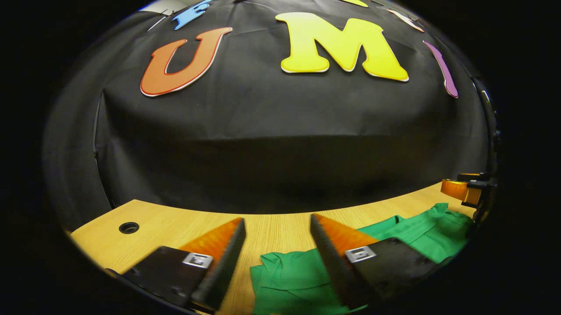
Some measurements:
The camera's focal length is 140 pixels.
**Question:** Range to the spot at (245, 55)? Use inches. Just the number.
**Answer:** 9.7

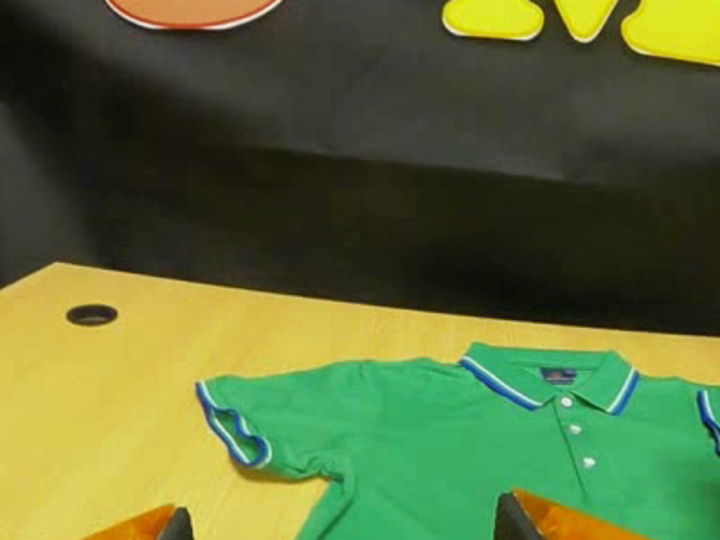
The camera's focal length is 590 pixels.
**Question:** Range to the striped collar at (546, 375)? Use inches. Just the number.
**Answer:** 18.4

